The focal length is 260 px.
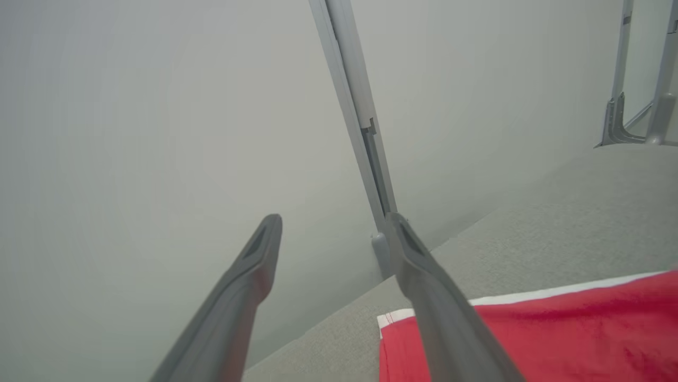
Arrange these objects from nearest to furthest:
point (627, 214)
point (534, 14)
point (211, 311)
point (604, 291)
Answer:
1. point (211, 311)
2. point (604, 291)
3. point (627, 214)
4. point (534, 14)

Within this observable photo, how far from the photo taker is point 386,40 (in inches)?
19.99

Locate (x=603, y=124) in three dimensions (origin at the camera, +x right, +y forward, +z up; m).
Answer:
(0.933, 0.881, 0.212)

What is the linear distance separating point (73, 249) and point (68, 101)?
20.9 centimetres

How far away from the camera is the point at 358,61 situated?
49.9 centimetres

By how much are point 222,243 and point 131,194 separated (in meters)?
0.16

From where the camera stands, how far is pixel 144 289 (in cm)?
41.8

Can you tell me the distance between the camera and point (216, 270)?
46.5 cm

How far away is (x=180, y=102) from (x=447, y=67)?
53.4 centimetres

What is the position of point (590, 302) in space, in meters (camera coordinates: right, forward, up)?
(0.227, 0.225, -0.106)

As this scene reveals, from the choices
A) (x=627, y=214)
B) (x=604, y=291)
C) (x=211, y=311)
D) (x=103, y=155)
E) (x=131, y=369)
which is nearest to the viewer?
(x=211, y=311)

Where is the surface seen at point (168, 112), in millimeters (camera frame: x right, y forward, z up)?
(-249, 378, 106)

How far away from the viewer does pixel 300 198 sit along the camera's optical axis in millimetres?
503

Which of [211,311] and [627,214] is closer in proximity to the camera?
[211,311]

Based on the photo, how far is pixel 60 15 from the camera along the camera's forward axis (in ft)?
0.98

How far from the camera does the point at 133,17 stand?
13.14 inches

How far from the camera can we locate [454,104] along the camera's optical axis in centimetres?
61.2

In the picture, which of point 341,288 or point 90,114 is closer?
point 90,114

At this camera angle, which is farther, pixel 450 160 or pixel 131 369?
pixel 450 160

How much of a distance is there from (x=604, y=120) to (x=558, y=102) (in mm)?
303

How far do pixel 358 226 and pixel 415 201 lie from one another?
168mm

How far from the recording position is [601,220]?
0.31 m

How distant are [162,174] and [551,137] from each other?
1.01 m
